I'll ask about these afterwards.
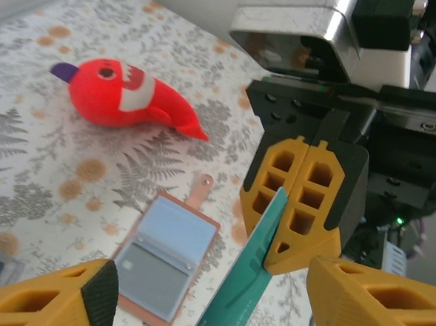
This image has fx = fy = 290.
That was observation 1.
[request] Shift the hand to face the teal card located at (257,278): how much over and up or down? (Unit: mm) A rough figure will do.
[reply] 22 millimetres right, 37 millimetres down.
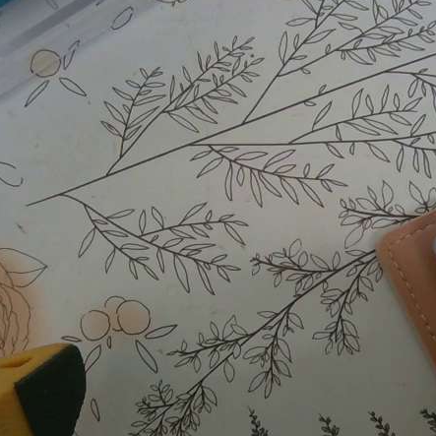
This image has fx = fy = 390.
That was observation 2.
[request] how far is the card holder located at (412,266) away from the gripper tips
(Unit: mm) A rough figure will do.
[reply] Roughly 43 millimetres.
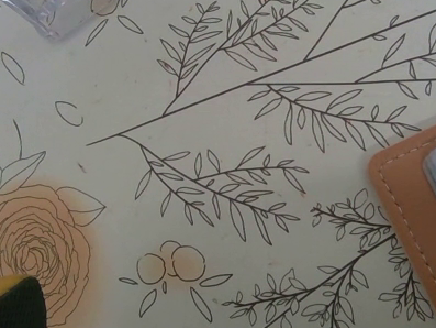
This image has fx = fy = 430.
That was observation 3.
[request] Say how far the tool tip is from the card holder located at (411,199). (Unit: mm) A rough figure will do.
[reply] Roughly 43 millimetres.
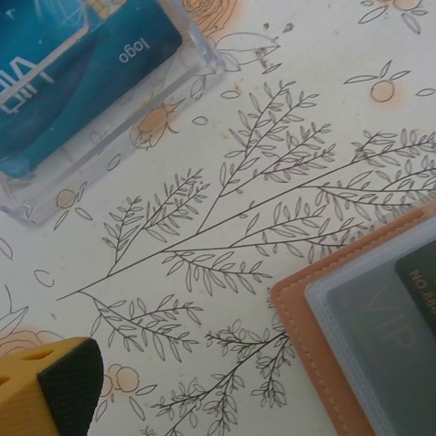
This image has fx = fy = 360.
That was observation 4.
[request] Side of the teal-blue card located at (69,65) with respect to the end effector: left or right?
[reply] Left.
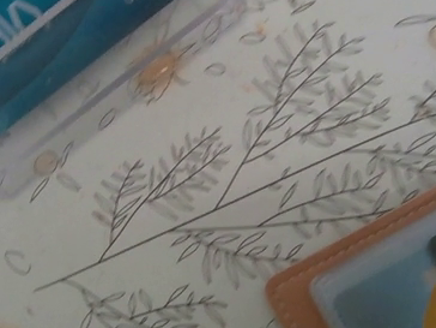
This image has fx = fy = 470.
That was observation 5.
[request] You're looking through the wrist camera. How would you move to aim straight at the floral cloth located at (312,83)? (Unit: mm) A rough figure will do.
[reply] 36 millimetres right, 22 millimetres up.
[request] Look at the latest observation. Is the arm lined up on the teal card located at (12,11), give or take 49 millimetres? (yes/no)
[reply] No.
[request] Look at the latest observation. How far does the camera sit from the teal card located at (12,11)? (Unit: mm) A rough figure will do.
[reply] Roughly 137 millimetres.
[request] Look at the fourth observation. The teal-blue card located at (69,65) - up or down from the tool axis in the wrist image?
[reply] Up.
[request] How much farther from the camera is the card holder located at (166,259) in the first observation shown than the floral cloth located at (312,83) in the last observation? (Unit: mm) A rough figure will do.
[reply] 229 millimetres.
